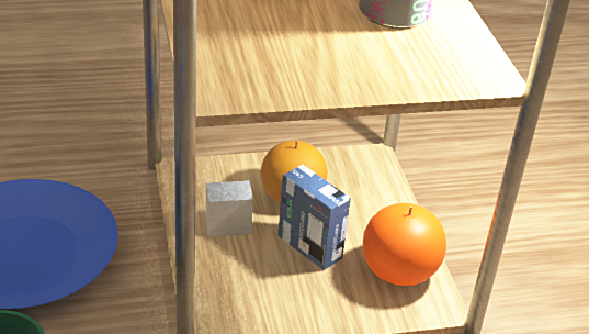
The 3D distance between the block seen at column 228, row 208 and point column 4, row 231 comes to 24 cm.
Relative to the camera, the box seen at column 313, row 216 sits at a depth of 98 cm.
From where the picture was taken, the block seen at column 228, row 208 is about 102 cm away.
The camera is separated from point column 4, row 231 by 103 cm.
